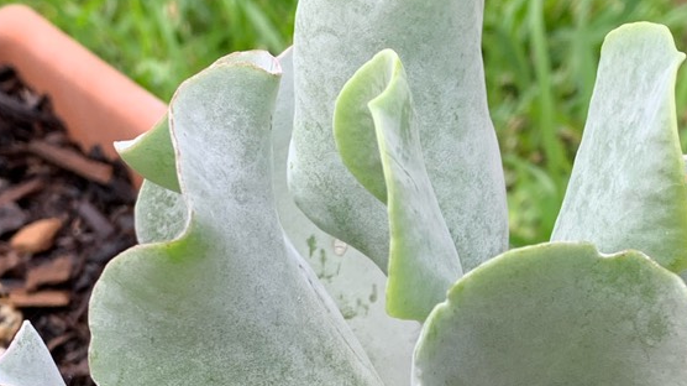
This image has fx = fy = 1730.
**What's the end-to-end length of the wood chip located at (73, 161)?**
approximately 33 mm

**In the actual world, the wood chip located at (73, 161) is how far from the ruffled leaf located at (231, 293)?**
approximately 308 mm

